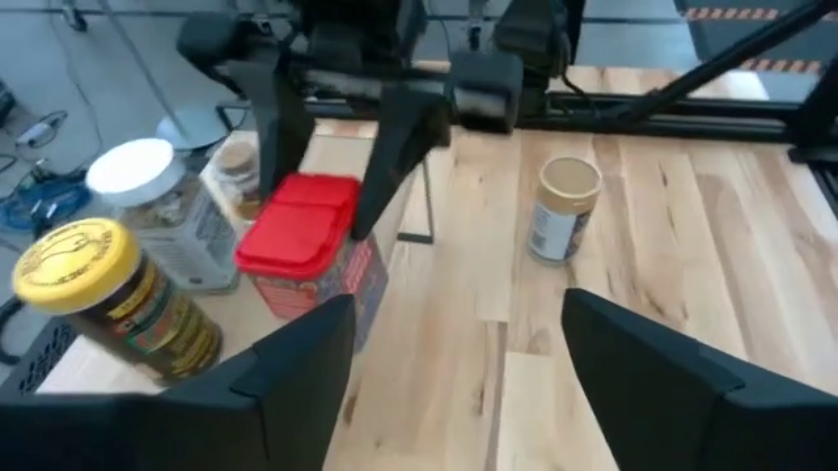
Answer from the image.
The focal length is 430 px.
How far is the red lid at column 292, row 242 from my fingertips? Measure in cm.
11.1
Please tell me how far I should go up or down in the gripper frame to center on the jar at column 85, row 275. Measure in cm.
2.2 down
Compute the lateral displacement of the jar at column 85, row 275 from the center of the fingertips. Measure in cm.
15.8 to the left
